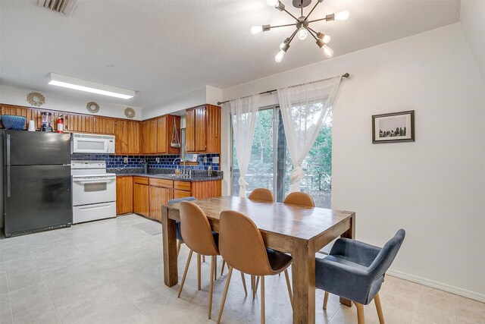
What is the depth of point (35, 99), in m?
4.355
